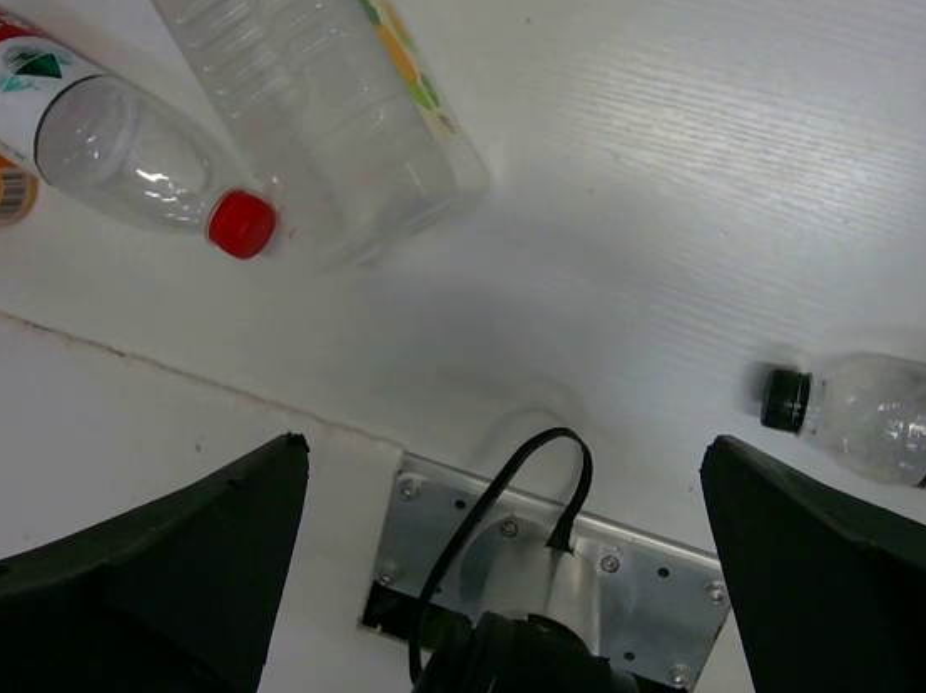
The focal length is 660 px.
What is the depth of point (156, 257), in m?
0.37
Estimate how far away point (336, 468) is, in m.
0.39
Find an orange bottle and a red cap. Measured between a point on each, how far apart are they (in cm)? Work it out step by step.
Orange bottle: pixel (4, 194), depth ≈ 35.5 cm
Red cap: pixel (241, 229), depth ≈ 31.9 cm
Difference across the image ≈ 14.8 cm
Depth difference = 35.5 - 31.9 = 3.6 cm
Distance = sqrt(difference across the image^2 + depth difference^2) = sqrt(14.8^2 + 3.6^2) = 15.2 cm
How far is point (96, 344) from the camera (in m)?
0.40
